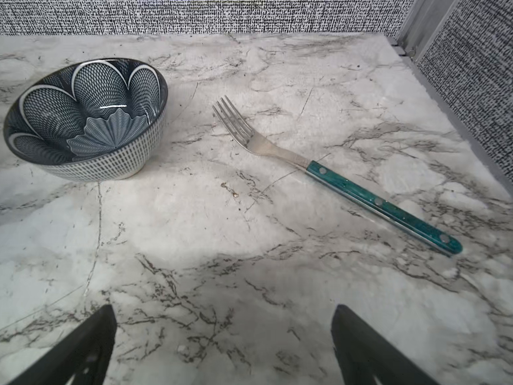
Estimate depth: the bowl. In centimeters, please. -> 20.5 cm.
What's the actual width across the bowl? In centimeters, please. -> 11.2 cm.
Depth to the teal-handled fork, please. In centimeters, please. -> 22.5 cm.
